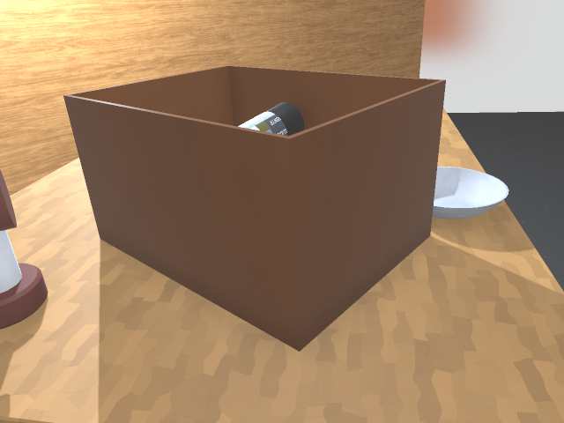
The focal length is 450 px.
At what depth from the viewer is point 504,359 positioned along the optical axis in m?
0.43

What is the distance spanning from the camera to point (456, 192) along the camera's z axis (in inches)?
30.11

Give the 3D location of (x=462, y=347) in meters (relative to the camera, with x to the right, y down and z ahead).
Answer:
(0.178, 0.135, 0.443)

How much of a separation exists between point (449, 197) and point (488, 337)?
1.134 ft

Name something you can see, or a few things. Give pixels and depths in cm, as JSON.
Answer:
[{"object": "bowl", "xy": [465, 193], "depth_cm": 75.6}]

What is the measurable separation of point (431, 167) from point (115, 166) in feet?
1.35

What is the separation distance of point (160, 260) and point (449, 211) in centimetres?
41.0

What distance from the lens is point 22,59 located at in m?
2.46

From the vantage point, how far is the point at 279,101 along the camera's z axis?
74.2 cm

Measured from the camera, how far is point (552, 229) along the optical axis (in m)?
2.46

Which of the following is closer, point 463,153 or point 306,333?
point 306,333

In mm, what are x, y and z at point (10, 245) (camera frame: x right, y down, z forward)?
(-315, 39, 518)

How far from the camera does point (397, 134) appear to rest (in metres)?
0.49

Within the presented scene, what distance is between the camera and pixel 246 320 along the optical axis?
49.6 centimetres

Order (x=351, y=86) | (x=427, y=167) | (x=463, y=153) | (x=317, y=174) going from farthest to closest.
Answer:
1. (x=463, y=153)
2. (x=351, y=86)
3. (x=427, y=167)
4. (x=317, y=174)

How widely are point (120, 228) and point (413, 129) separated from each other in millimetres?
415

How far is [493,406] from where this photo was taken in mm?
379

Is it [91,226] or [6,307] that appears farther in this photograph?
[91,226]
